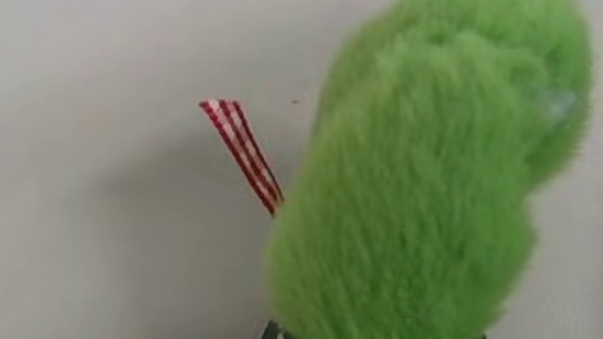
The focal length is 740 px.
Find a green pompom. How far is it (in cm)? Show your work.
Pixel: (455, 98)
Opposite edges: (272, 242), (494, 317)
Size in pixels = √((494 − 272)² + (317 − 242)²) = 234 px
Actual size ≈ 2.2 cm
Depth = focal length × actual size ÷ size in pixels = 740 × 2.2 ÷ 234 = 7.0 cm
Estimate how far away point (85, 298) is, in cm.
11.0
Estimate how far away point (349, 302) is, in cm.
6.6
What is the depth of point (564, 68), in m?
0.072
